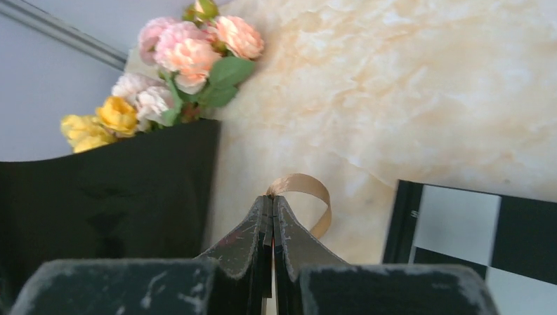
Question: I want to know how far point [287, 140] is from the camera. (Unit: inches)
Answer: 11.7 inches

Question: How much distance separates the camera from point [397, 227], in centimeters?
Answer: 17.7 centimeters

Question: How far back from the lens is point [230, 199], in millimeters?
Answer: 326 millimeters

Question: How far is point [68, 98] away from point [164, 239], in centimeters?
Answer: 48.2 centimeters

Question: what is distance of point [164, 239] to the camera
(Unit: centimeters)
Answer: 28.3 centimeters

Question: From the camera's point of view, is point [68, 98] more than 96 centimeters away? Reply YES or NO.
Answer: NO

